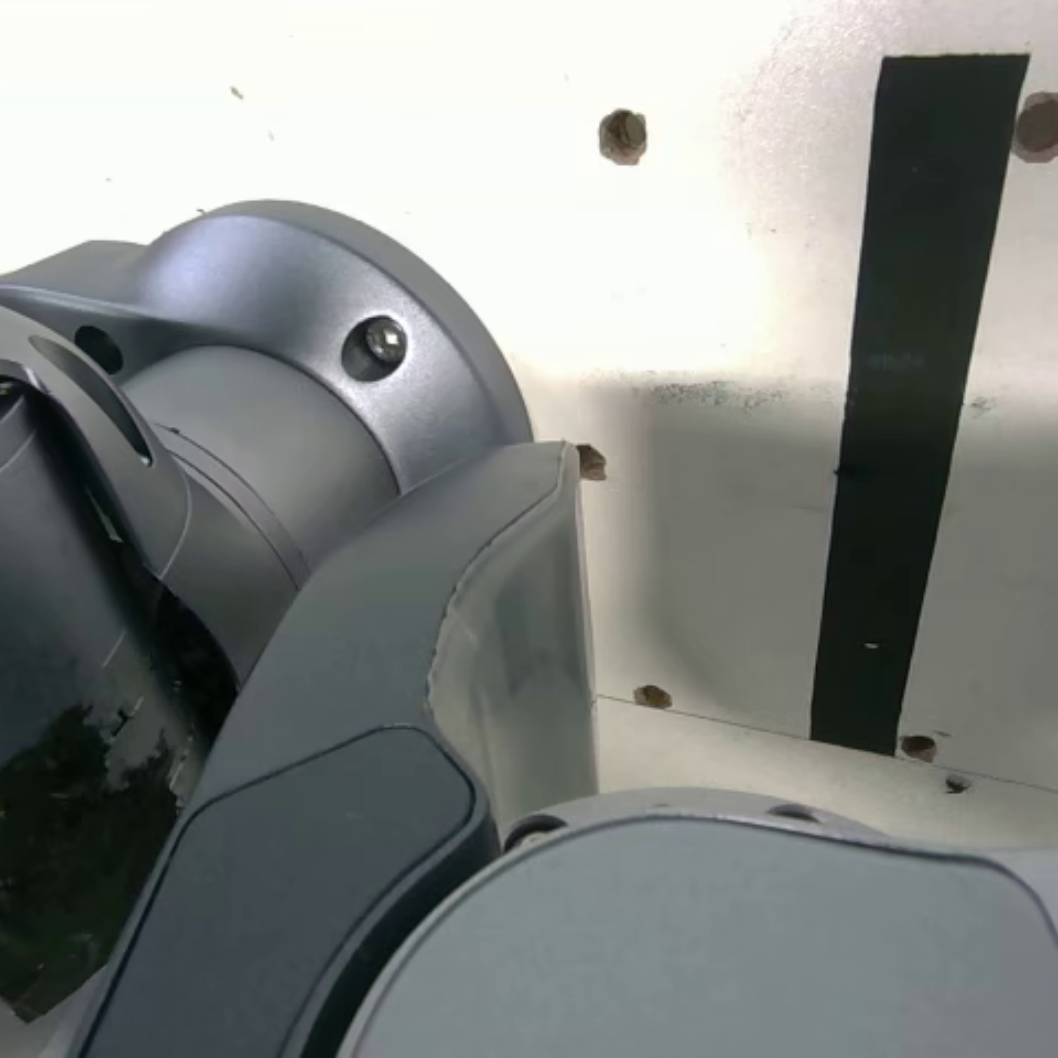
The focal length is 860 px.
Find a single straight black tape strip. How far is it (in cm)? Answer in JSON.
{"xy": [918, 400], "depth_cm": 15.5}
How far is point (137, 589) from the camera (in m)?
0.12
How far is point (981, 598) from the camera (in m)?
0.17
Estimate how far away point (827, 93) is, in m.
0.13
